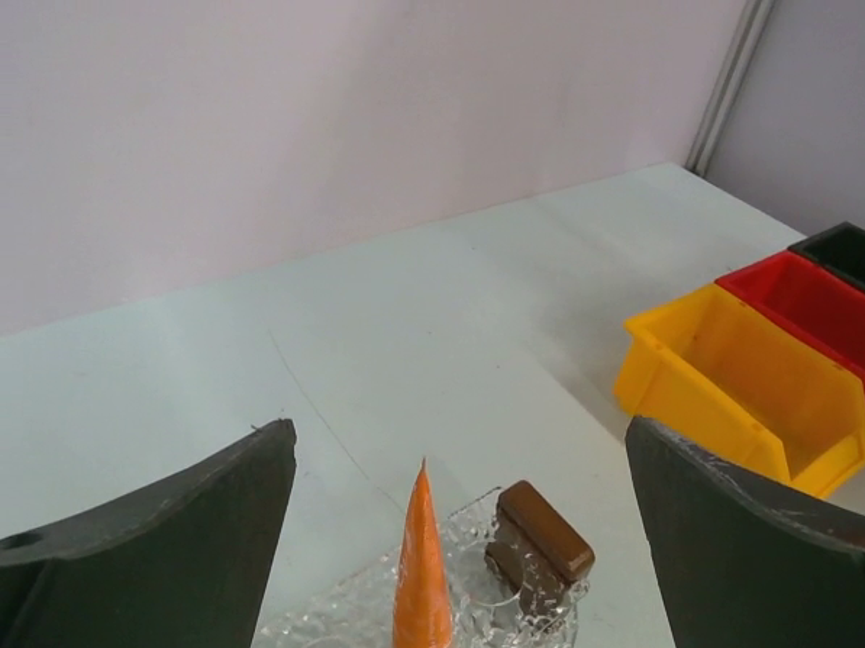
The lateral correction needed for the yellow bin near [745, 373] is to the right.
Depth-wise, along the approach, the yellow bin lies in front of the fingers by 21.5 centimeters.
